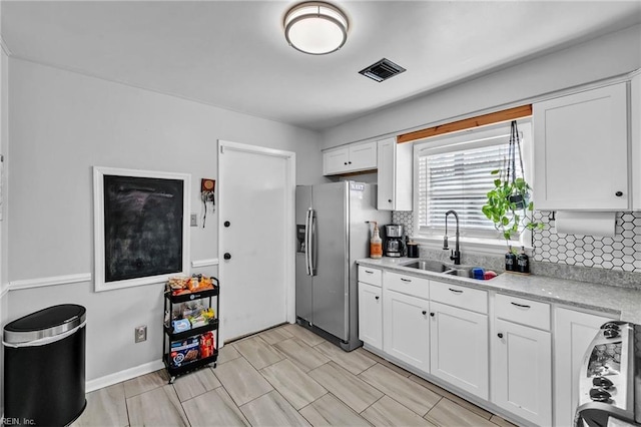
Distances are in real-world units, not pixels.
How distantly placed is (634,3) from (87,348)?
13.9 ft

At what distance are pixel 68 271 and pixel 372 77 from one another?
2835 millimetres

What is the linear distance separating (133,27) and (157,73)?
1.93 ft

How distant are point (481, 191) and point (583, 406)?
2.28m

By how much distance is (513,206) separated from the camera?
2268 mm

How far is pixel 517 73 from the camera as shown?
2.13 metres

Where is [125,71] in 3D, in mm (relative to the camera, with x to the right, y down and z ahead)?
(-1524, -1109, 2191)

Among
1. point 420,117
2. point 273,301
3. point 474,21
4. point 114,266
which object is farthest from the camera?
point 273,301

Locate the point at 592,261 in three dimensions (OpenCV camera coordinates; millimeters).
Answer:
(1936, 339, 1994)

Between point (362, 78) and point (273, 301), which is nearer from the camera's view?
point (362, 78)

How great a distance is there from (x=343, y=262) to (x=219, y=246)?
1304 millimetres

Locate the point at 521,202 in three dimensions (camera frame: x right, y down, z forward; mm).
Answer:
(1598, -84, 2229)

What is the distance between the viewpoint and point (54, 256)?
6.92 ft

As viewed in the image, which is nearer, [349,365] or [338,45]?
[338,45]

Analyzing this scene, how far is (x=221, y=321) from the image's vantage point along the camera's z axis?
3016mm

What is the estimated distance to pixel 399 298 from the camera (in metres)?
2.52

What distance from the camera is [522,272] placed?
2264 millimetres

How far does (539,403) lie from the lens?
5.67 ft

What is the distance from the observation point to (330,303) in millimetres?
3049

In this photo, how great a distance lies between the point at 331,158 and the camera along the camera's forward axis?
3.81 m

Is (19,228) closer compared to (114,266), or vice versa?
(19,228)

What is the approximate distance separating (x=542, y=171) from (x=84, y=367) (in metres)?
3.55

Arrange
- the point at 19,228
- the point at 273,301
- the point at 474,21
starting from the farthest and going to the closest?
the point at 273,301, the point at 19,228, the point at 474,21
